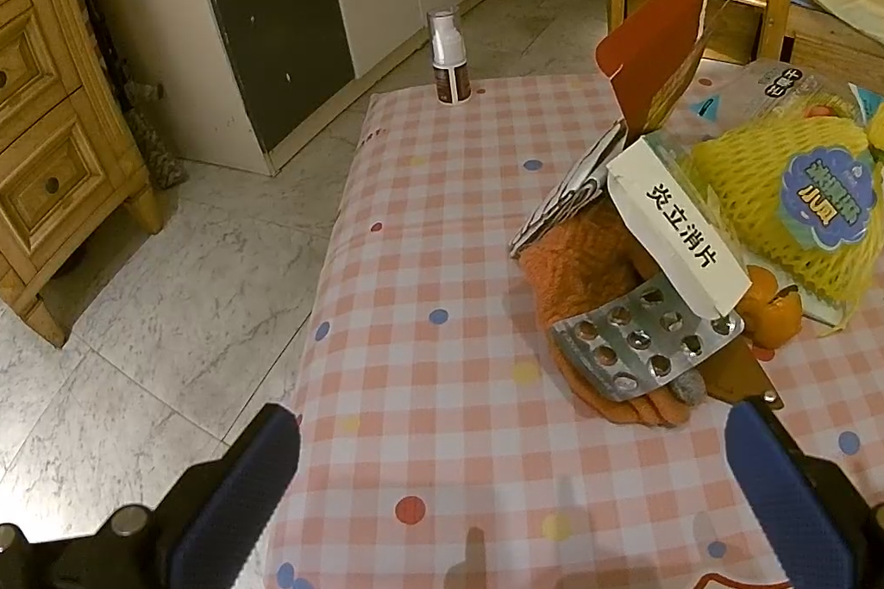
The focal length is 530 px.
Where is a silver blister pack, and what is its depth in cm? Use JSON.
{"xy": [634, 346], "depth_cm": 26.2}
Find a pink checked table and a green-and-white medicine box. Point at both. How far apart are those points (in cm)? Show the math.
Pink checked table: pixel (445, 372), depth ~ 29.0 cm
Green-and-white medicine box: pixel (674, 224), depth ~ 20.9 cm
Offset in the image plane ~ 12.8 cm
Depth offset = 29.0 - 20.9 = 8.1 cm
Straight-line distance = sqrt(offset in the image plane**2 + depth offset**2) = sqrt(12.8**2 + 8.1**2) = 15.1 cm
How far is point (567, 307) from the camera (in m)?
0.272
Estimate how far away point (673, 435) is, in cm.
25.4
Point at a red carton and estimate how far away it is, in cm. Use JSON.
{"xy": [656, 40], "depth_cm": 19.4}
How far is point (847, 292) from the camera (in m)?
0.283
